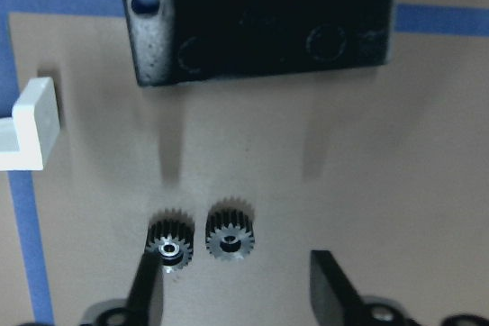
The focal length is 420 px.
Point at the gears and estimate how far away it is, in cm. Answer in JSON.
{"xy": [230, 233], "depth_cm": 18.2}
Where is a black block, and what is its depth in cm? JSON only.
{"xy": [263, 18], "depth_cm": 13.9}
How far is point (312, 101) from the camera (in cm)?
16.4
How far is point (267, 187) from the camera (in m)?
0.18
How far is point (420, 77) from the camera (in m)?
0.16
